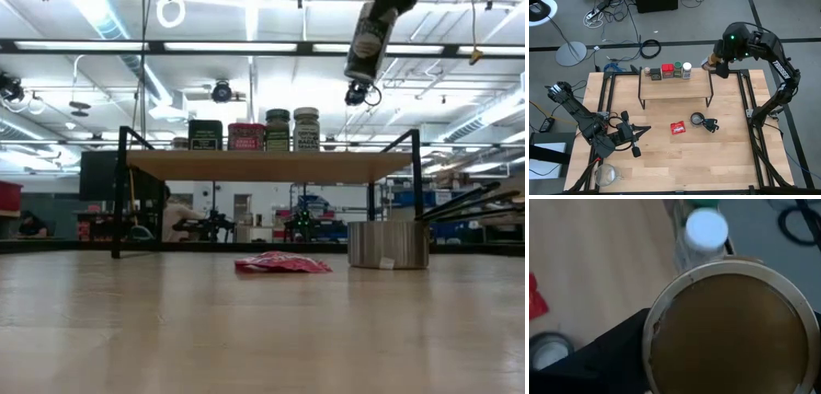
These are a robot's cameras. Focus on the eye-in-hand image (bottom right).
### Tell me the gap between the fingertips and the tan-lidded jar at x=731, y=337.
0.026m

